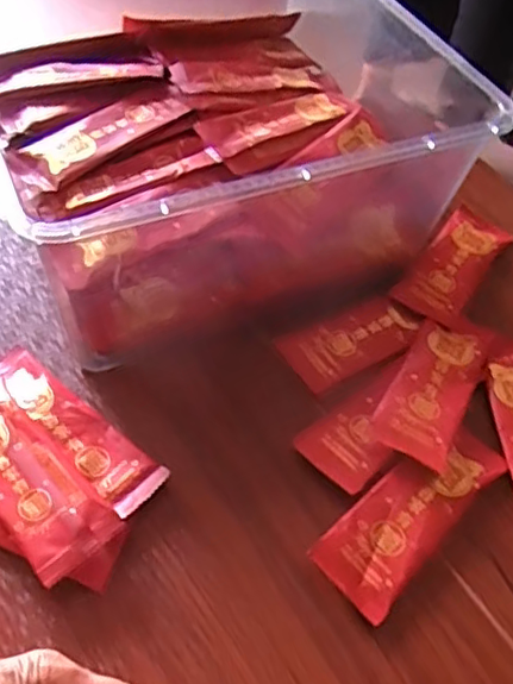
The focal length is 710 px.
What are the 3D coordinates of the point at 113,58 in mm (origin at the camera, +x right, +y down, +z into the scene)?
(-108, -214, 528)

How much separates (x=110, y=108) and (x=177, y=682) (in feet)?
1.187

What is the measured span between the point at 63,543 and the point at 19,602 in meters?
0.040

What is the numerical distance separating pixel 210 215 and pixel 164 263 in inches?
1.60

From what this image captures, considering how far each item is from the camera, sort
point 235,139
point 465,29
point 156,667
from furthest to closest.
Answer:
point 465,29 > point 235,139 > point 156,667

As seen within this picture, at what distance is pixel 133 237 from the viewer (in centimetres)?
41.2

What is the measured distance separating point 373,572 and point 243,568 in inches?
2.69

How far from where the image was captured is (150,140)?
1.545 ft

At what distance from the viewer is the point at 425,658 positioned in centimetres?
36.2

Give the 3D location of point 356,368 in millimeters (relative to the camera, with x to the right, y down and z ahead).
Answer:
(65, 17, 466)

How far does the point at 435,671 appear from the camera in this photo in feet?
1.179

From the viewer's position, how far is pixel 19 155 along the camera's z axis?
458 millimetres

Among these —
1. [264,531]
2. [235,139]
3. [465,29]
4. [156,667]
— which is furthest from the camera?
[465,29]

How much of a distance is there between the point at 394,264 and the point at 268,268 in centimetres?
10.5

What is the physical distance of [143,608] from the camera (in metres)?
0.360

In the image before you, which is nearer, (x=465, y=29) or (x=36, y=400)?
(x=36, y=400)

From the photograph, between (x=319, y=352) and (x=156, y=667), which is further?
(x=319, y=352)

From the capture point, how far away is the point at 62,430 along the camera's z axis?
407 mm

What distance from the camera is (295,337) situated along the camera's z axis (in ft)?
1.542

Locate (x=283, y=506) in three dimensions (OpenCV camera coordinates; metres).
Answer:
(0.015, 0.093, 0.403)

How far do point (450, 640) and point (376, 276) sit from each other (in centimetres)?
24.1

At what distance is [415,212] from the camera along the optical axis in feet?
1.594

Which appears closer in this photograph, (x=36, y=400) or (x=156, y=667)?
(x=156, y=667)
